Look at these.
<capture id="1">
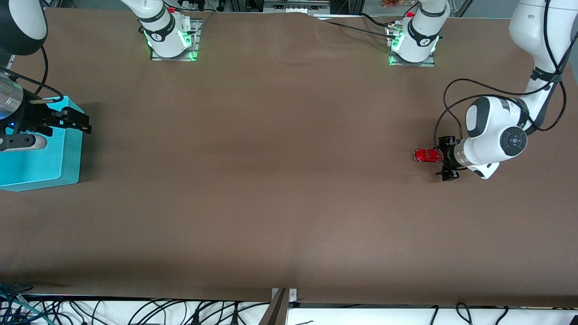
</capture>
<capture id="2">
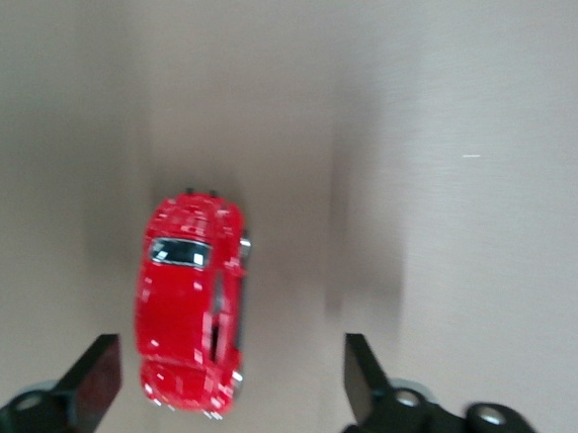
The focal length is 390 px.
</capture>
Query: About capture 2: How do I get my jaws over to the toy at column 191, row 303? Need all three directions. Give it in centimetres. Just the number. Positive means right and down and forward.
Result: (-1.5, -2.0, -0.8)
